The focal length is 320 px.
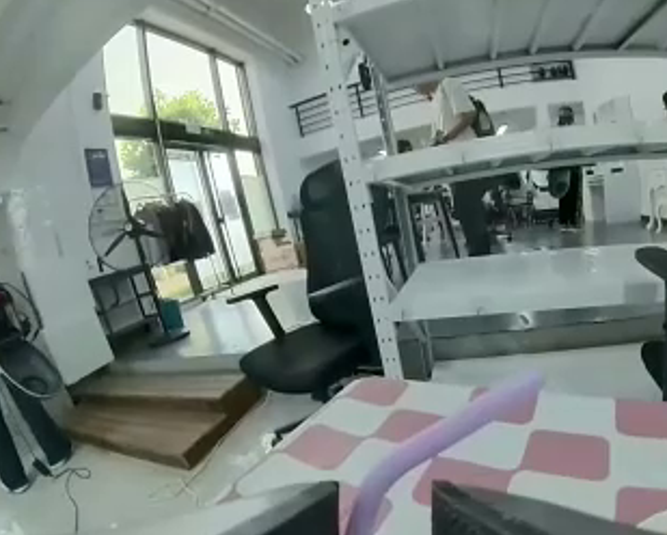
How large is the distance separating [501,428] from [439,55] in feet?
3.90

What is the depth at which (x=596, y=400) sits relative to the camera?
275 millimetres

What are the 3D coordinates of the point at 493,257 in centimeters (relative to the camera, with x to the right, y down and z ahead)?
(60.9, -5.2, 116.3)

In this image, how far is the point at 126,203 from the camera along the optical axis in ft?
8.49

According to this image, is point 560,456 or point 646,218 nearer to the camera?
point 560,456

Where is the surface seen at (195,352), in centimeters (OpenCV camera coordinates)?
(-96.9, 56.1, 215.6)

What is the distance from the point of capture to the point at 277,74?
638.7cm

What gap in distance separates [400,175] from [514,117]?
19.811 ft

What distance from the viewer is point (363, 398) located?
429 millimetres

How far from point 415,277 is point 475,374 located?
521 millimetres

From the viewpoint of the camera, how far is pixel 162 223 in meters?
3.75

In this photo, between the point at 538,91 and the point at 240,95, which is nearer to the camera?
the point at 538,91

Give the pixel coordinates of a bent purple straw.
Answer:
(396, 464)

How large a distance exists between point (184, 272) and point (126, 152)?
5.800 feet

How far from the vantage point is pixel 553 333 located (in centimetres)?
118.3

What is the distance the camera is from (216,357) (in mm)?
1926

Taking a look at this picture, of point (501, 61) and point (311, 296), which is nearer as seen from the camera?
point (311, 296)

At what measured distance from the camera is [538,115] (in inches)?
194.26
